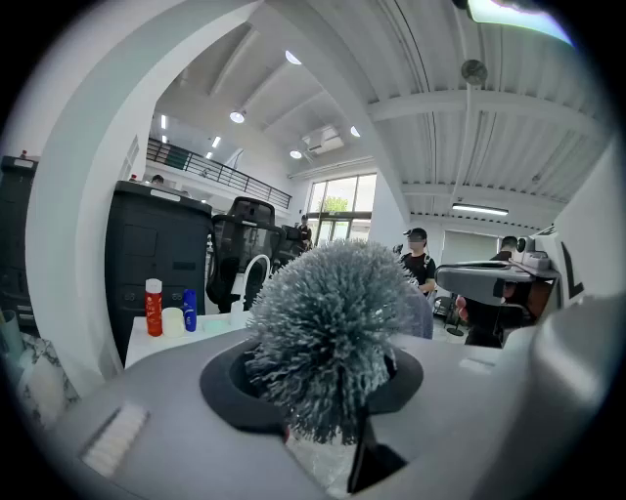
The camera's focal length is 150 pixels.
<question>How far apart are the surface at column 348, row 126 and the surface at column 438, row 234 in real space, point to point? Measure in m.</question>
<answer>3.95</answer>
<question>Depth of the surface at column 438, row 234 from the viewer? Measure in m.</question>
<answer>3.07</answer>
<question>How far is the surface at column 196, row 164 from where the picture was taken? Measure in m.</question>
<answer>3.25</answer>
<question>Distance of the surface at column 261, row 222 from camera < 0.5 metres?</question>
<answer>No.</answer>
